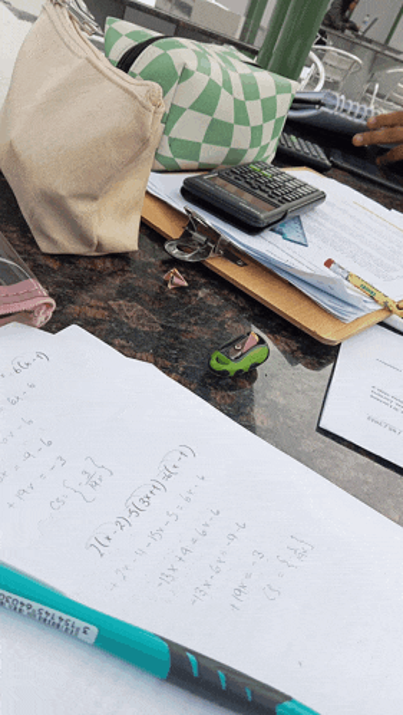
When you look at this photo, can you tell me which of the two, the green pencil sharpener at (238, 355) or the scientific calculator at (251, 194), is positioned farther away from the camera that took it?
The scientific calculator
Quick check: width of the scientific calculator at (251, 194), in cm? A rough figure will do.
6 centimetres
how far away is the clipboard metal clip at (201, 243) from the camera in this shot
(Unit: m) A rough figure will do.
0.61 metres
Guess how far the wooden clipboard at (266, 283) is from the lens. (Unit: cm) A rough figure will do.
60 centimetres
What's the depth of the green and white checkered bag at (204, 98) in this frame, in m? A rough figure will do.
0.67 metres
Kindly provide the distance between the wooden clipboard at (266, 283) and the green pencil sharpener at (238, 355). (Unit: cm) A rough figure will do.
12 centimetres
